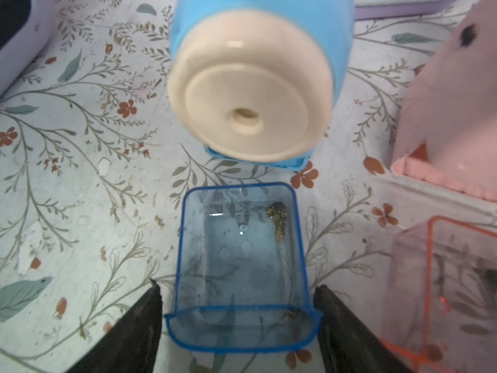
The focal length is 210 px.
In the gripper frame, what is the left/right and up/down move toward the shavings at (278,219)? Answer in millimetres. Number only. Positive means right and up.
[+21, +21]
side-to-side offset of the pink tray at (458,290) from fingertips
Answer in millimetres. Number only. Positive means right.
+101
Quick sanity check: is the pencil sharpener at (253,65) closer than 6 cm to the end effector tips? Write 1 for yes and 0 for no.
0
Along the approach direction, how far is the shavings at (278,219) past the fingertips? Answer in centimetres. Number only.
3
